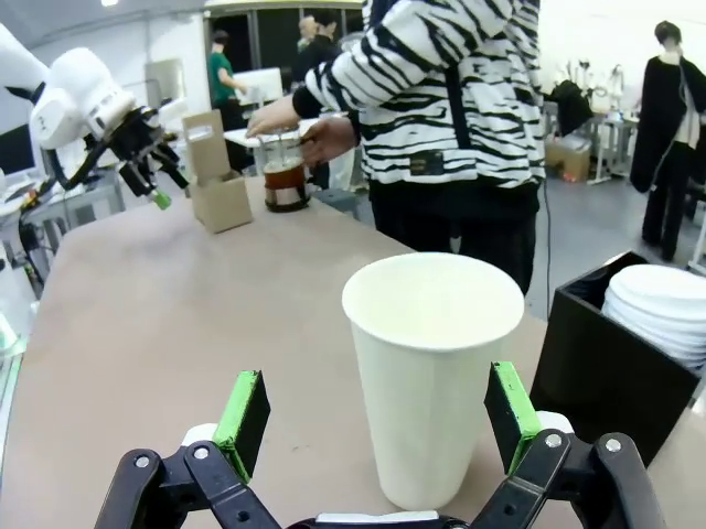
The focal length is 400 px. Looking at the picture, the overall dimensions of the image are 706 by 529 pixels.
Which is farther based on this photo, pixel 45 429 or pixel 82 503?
pixel 45 429

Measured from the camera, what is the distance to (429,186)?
2.127 ft

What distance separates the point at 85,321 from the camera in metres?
0.489

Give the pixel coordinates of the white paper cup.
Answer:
(437, 364)

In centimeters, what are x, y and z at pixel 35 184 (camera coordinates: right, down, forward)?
(-224.0, -62.6, 214.9)

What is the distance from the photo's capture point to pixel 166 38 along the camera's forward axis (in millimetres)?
5058

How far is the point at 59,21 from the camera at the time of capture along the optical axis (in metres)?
3.301

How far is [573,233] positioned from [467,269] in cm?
306.6

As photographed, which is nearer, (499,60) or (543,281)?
(499,60)

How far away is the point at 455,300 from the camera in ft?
0.747

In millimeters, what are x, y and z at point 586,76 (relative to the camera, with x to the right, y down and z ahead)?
(3071, -2595, 4220)

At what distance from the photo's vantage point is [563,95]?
12.315 ft

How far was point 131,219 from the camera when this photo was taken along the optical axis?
88.0 cm

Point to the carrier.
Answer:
(215,175)

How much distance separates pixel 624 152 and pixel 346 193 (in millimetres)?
3829

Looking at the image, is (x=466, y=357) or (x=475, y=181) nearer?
(x=466, y=357)

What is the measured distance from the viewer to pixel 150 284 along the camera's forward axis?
0.571 m

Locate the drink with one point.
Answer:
(285, 185)

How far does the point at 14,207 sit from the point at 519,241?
2.428 meters

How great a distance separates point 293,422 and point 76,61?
0.650 m
